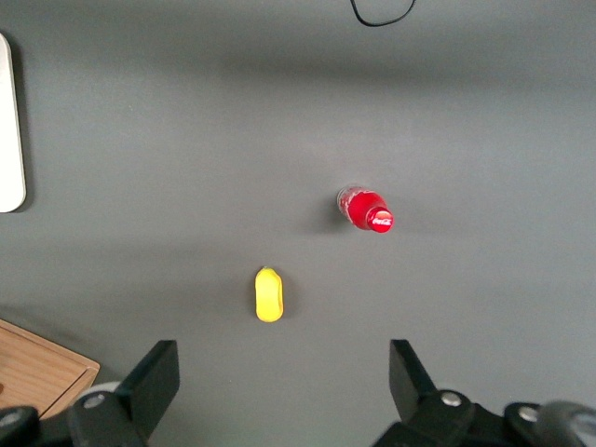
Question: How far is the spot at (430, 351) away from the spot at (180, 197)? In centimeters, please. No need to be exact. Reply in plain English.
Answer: The estimated distance from the spot at (180, 197) to the spot at (430, 351) is 51 centimeters.

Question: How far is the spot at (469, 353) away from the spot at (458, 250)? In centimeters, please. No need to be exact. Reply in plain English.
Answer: The estimated distance from the spot at (458, 250) to the spot at (469, 353) is 20 centimeters.

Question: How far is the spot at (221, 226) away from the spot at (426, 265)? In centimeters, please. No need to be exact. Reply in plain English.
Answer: The estimated distance from the spot at (426, 265) to the spot at (221, 226) is 35 centimeters.

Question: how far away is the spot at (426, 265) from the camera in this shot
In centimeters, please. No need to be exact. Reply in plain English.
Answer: The spot at (426, 265) sits 62 centimeters from the camera.

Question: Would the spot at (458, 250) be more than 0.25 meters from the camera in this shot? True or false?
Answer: true

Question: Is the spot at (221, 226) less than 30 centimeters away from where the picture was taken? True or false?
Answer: false

